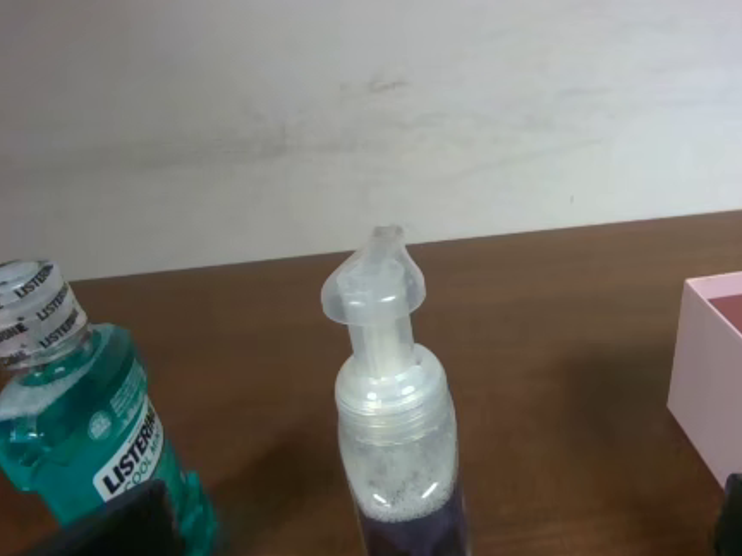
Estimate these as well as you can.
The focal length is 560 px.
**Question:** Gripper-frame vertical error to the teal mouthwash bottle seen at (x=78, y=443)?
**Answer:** 2.6 in down

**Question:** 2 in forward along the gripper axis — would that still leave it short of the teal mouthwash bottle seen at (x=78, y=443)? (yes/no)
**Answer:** yes

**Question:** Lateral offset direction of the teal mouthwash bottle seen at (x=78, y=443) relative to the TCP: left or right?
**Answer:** left

